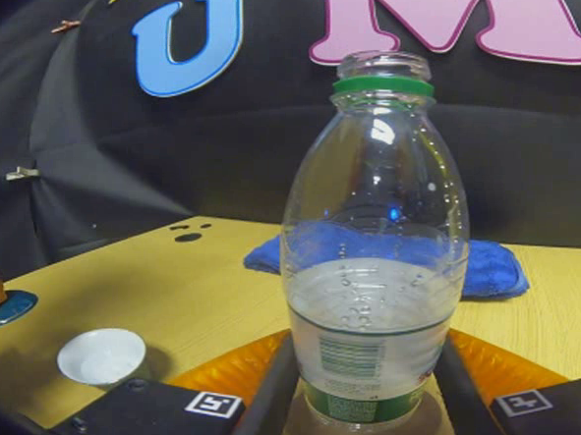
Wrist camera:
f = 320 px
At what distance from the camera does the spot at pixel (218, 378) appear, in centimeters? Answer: 10 cm.
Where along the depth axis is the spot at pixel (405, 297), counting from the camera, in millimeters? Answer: 91 mm.
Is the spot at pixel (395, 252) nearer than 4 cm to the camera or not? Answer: No.
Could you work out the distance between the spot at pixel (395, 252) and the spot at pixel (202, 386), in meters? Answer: 0.08 m.
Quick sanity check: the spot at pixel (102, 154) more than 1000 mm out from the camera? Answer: No.
